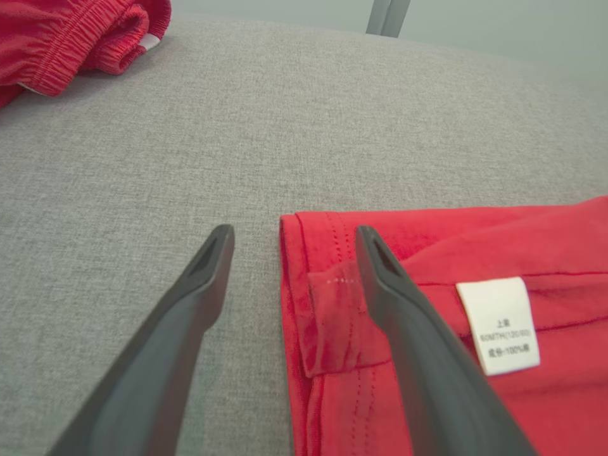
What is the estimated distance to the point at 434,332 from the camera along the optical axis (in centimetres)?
6.9

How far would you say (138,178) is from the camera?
156mm

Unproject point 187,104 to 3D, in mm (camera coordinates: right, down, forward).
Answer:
(-78, -83, 198)

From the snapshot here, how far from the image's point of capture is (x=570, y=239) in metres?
0.137

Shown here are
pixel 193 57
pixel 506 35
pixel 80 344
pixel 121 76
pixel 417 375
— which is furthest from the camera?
pixel 506 35

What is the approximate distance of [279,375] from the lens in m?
0.118

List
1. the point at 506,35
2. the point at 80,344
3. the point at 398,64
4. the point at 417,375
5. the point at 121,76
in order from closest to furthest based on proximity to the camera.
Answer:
the point at 417,375 → the point at 80,344 → the point at 121,76 → the point at 398,64 → the point at 506,35

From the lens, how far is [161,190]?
15.4 cm

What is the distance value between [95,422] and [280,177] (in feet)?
0.447

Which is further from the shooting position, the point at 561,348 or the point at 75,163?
the point at 75,163

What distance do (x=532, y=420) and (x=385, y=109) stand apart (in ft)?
0.636

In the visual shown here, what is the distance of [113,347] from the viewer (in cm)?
11.3

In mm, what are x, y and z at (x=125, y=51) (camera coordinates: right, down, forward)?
(-124, -122, 198)

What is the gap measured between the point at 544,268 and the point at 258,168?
138mm

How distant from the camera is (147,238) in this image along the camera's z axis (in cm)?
13.8

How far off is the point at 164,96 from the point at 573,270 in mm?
242

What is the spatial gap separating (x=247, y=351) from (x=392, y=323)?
0.066 metres

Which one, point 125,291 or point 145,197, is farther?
point 145,197

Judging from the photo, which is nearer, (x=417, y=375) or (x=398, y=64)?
(x=417, y=375)

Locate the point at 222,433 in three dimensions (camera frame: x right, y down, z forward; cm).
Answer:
(-2.9, 7.2, 10.7)

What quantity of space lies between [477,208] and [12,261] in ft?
0.700

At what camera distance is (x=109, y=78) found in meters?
0.209

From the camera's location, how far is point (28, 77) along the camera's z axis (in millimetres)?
164
